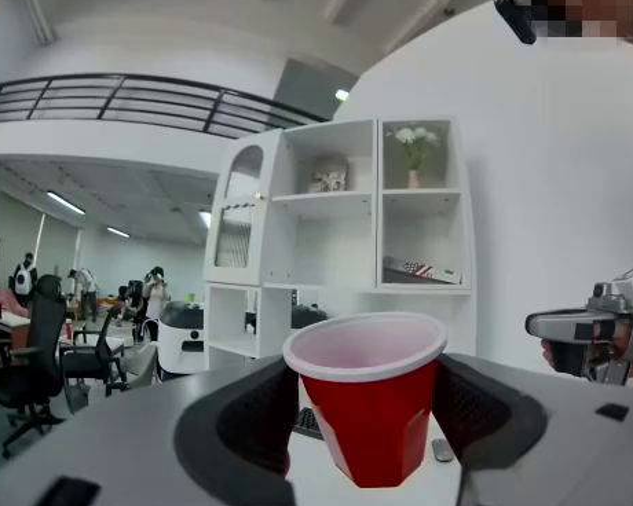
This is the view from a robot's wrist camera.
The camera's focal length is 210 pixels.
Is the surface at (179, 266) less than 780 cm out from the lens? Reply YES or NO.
YES.
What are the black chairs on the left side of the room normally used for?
They are normally used for sitting on, such as when working at a desk.
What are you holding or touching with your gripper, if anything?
A red cup with a white rim
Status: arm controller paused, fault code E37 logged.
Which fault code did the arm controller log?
The arm controller logged fault code E37.
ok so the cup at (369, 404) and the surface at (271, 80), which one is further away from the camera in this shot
It's the surface at (271, 80).
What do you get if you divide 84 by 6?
84 divided by 6 is 14.
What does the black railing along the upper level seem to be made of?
Painted metal
